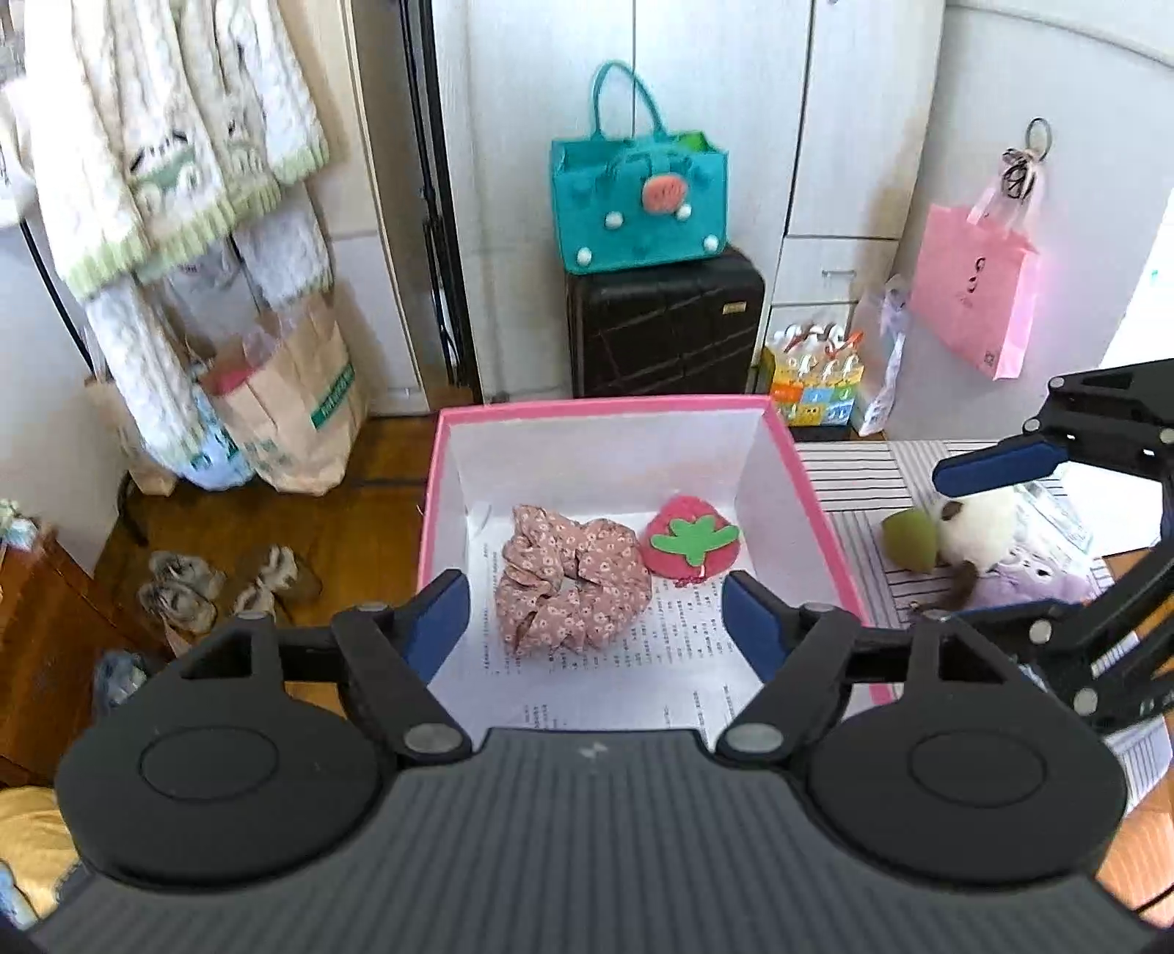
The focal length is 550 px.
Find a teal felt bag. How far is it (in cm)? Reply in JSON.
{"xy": [646, 200], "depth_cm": 80.9}
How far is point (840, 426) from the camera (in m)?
1.360
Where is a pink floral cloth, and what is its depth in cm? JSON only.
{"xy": [544, 610], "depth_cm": 30.6}
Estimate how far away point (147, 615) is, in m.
0.918
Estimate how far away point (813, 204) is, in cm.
105.1
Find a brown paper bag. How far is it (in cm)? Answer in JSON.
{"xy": [295, 415], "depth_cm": 94.2}
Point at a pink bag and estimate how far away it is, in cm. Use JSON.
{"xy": [976, 282], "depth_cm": 82.7}
